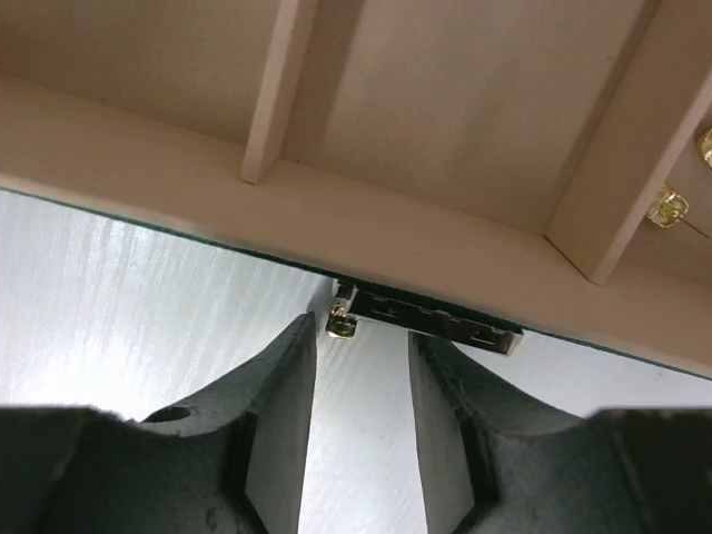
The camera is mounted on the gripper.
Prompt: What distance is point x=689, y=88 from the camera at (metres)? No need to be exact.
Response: 0.10 m.

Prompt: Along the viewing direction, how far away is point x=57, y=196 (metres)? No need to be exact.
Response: The depth is 0.07 m.

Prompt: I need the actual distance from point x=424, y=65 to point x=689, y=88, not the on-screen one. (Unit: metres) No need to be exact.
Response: Straight line: 0.06 m.

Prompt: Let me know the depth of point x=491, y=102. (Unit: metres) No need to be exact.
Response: About 0.12 m from the camera.

